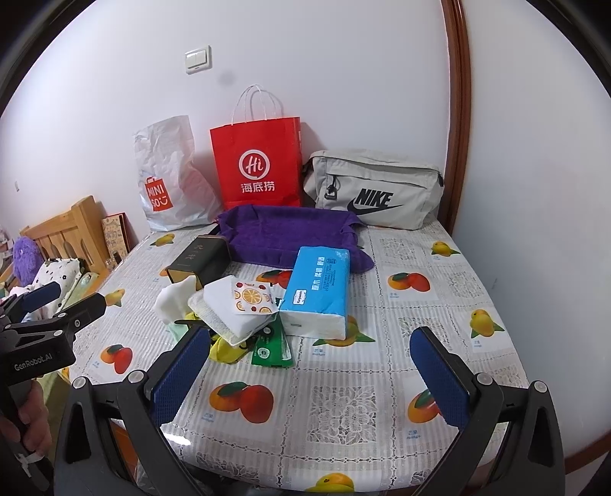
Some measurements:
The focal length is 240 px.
### For the blue tissue pack to reach the purple towel near x=262, y=235, which depth direction relative to the camera is needed: farther or closer?
A. closer
B. farther
B

### Is the blue tissue pack under 16 cm across?
A. Yes
B. No
A

### To land on the purple towel near x=262, y=235, should the red bag near x=257, y=155 move up or down on screen?
A. up
B. down
B

### With the blue tissue pack as the destination, does the grey Nike bag near x=387, y=190 travel closer to the camera or farther from the camera?
A. farther
B. closer
B

### which direction does the red bag near x=257, y=155 need to be dragged to reach the grey Nike bag near x=387, y=190, right or left?
A. left
B. right
B

### If the purple towel near x=262, y=235 were picked up and set down at the grey Nike bag near x=387, y=190, which way would it have moved across the image: left or right?
A. left
B. right
B

### Which way does the red bag near x=257, y=155 need to move relative to the camera to reach the blue tissue pack, farther or closer?
A. closer
B. farther
A

